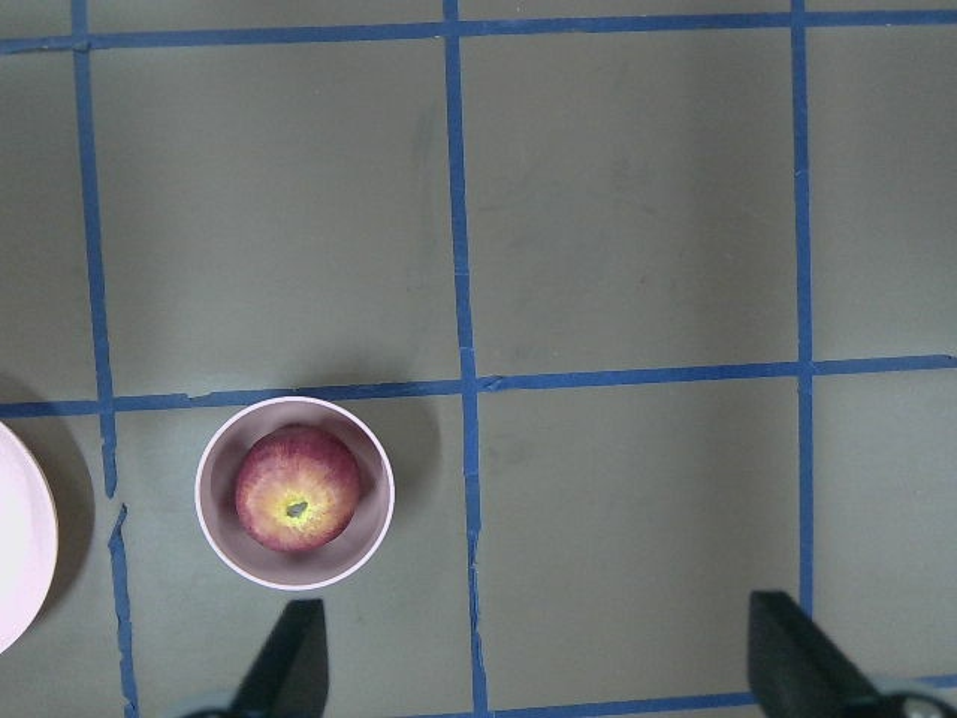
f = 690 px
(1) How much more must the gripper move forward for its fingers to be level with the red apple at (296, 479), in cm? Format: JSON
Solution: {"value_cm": 24.9}
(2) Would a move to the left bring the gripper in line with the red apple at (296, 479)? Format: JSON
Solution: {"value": true}
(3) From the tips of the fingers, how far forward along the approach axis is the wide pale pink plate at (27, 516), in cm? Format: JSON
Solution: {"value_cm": 29.4}
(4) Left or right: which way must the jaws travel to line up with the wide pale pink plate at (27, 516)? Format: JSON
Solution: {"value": "left"}
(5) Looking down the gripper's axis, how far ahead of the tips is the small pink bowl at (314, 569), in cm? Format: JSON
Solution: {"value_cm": 26.9}
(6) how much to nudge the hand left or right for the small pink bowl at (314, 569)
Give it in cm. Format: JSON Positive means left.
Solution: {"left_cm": 12.0}
